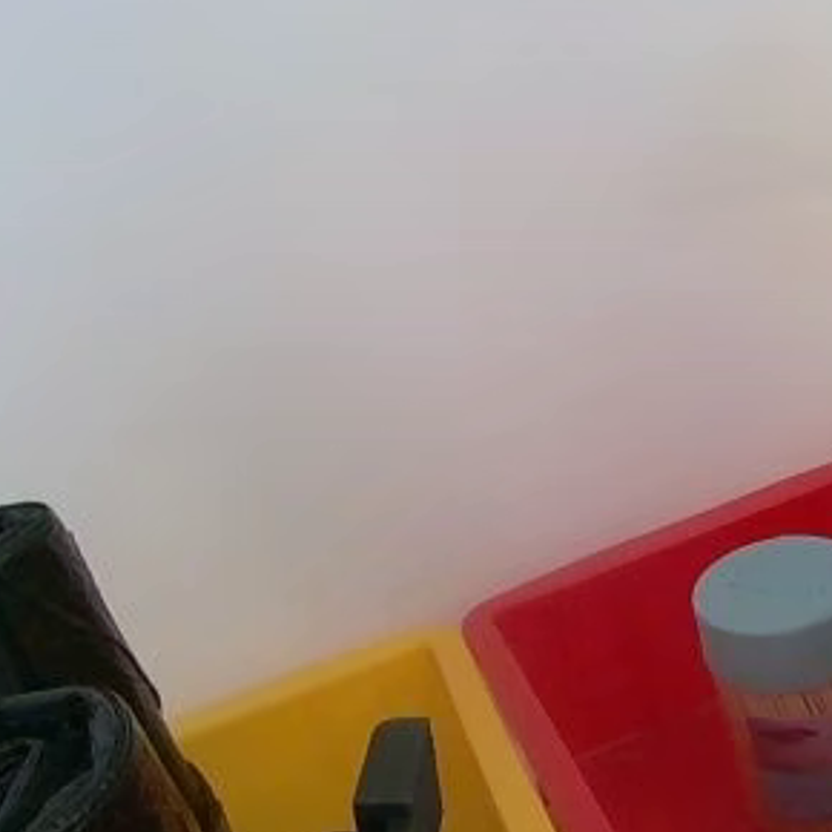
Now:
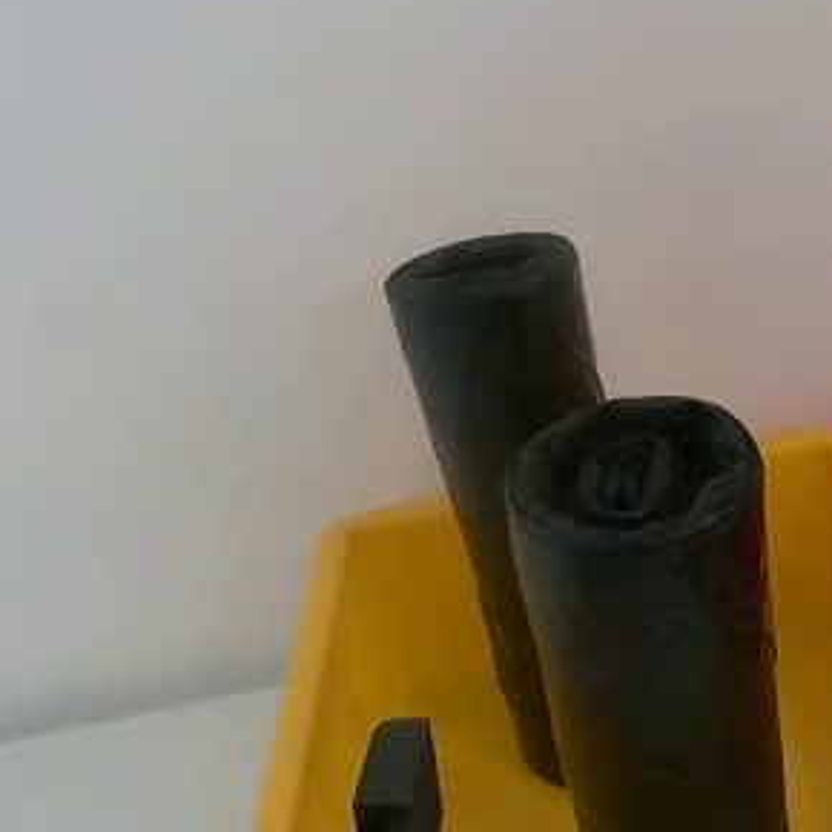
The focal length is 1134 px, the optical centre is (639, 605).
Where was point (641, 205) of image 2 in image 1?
[183, 442]
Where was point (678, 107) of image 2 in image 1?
[197, 343]
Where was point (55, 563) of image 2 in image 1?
out of view
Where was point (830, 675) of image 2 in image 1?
out of view
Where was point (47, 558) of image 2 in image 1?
out of view
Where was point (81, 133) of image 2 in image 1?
out of view
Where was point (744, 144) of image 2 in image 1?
[276, 368]
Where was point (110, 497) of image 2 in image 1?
out of view
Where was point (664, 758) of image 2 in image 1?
out of view
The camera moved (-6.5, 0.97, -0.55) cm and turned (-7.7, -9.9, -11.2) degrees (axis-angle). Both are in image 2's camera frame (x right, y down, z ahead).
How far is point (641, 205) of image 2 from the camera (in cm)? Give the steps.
Match in image 1: (183, 442)
Lens distortion: small
With the camera's turn undone = (183, 442) rotated by (7.7, 9.9, 11.2) degrees = (439, 229)
Parallax in x = 439 - 641 = -202 px
Pixels from centre = 439 - 639 = -200 px
Depth = (focal length * move right - pixels from centre * move ahead) / parallax = (1134 * (-6.5) - (-200) * (-0.55)) / (-202) = (-7371 - 110) / (-202) = -7481 / (-202) = 37.0 cm
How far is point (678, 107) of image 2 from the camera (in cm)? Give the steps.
Match in image 1: (197, 343)
Lens distortion: small
With the camera's turn undone = (197, 343) rotated by (7.7, 9.9, 11.2) degrees = (468, 130)
Parallax in x = 468 - 678 = -210 px
Pixels from centre = 468 - 639 = -171 px
Depth = (focal length * move right - pixels from centre * move ahead) / parallax = (1134 * (-6.5) - (-171) * (-0.55)) / (-210) = (-7371 - 94.05) / (-210) = -7465.05 / (-210) = 35.5 cm
